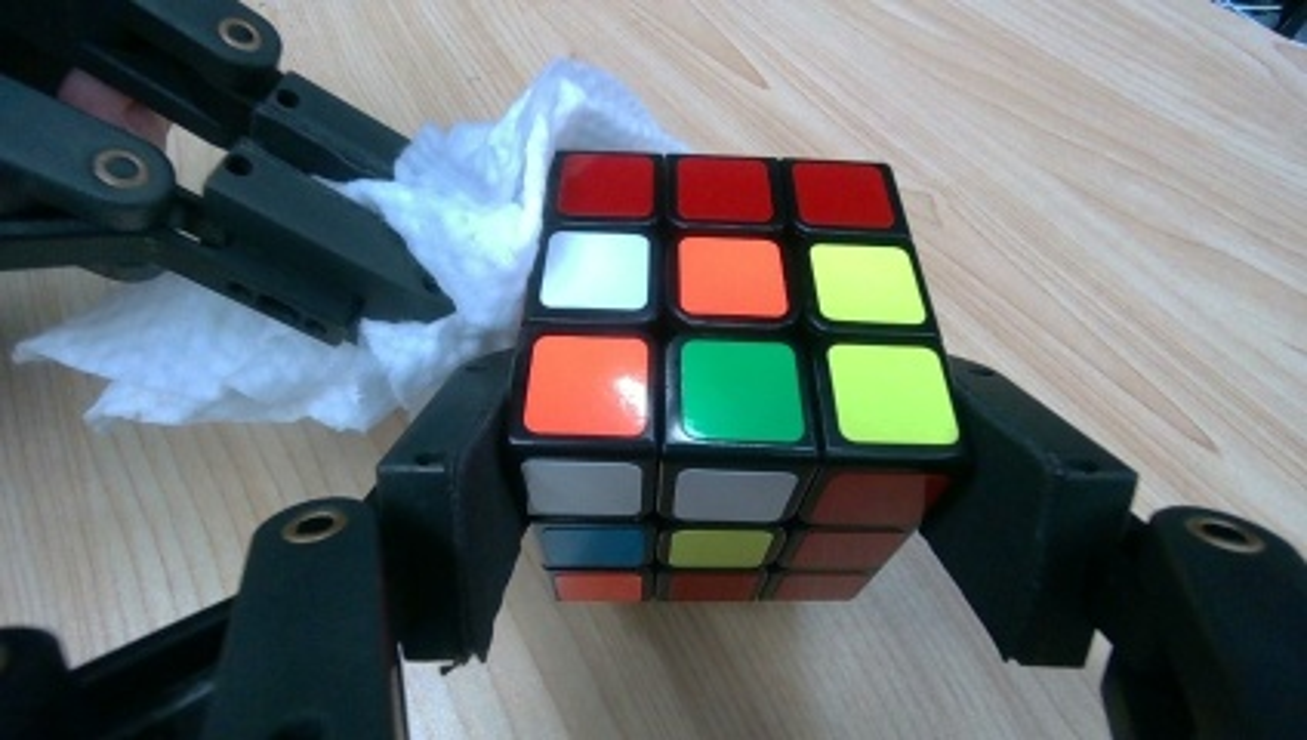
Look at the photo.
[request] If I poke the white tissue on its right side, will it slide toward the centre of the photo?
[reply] no
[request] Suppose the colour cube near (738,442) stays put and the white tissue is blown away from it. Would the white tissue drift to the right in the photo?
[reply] no
